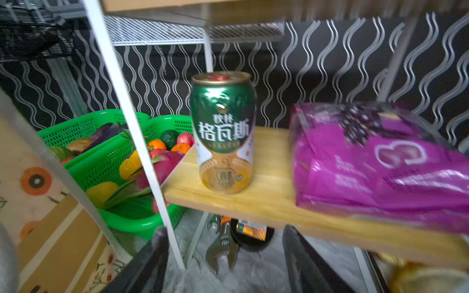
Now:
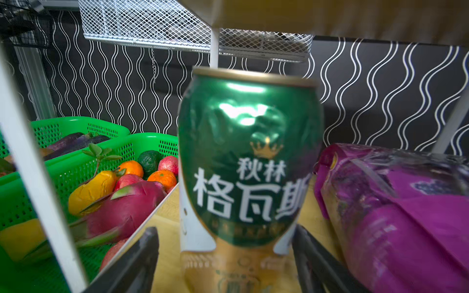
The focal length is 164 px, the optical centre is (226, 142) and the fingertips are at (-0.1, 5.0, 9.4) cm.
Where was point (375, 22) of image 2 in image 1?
[317, 12]
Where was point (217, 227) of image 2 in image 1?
[211, 146]
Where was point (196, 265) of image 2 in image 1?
[206, 168]
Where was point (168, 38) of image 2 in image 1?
[170, 38]
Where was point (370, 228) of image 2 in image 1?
[295, 146]
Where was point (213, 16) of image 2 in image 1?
[203, 20]
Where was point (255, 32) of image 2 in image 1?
[237, 25]
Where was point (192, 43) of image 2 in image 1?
[190, 39]
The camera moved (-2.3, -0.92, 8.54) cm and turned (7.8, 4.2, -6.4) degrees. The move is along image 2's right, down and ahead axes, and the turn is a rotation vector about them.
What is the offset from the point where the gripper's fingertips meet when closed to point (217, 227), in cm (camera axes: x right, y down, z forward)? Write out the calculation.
In image 1: (211, 146)
Lens distortion: small, but non-square pixels can throw off triangulation
Depth ~ 6.4 cm
Right of the camera ~ -0.3 cm
Down from the camera ~ 3.1 cm
From the fingertips = (right, down, depth) - fingertips = (-0.3, 3.1, 6.4) - (-0.1, 5.0, 9.4) = (-0.2, -1.9, -3.0) cm
Between the fingers? no
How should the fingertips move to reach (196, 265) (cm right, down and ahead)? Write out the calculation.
In image 1: (206, 168)
Lens distortion: small
With the camera's turn undone = (206, 168) rotated by (-7.8, -4.2, 6.4) degrees = (189, 189)
Shift in y = 189 - 265 = -76 px
Pixels from centre = 189 - 142 = 47 px
Depth = (focal length * move down - pixels from centre * move ahead) / shift = (164 * (-0.92) - 47 * 8.54) / (-76) = (-150.88 - 401.38) / (-76) = -552.26 / (-76) = 7.3 cm
Right of the camera ~ -1.3 cm
Down from the camera ~ 5.1 cm
From the fingertips = (right, down, depth) - fingertips = (-1.3, 5.1, 7.3) - (-0.1, 5.0, 9.4) = (-1.2, 0.1, -2.1) cm
Between the fingers? yes
